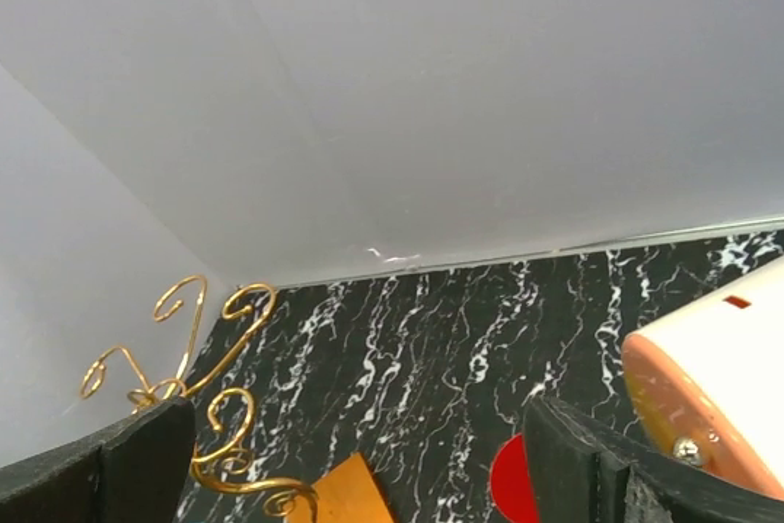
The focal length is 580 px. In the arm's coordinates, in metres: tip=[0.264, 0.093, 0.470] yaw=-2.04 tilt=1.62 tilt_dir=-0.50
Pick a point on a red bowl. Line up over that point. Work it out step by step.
Red bowl: pixel (512, 493)
Spot straight below the gripper: below the image
Offset right in the image ≈ -0.041 m
Offset up in the image ≈ 0.129 m
Image right, in the arm's axes = (cos(yaw), sin(yaw)) = (cos(-2.04), sin(-2.04)) = (-0.452, -0.892)
Image up, in the arm's axes = (-sin(yaw), cos(yaw)) = (0.892, -0.452)
Move = offset right × image right + offset up × image up = -0.041 × (-0.452, -0.892) + 0.129 × (0.892, -0.452) = (0.134, -0.022) m
Goal = tip + move = (0.264, 0.093) + (0.134, -0.022) = (0.398, 0.071) m
Distance to move = √(0.134² + (-0.022)²) = 0.136 m
Lined up to begin with (within 0.02 m)? 0.136 ≥ 0.02, so no
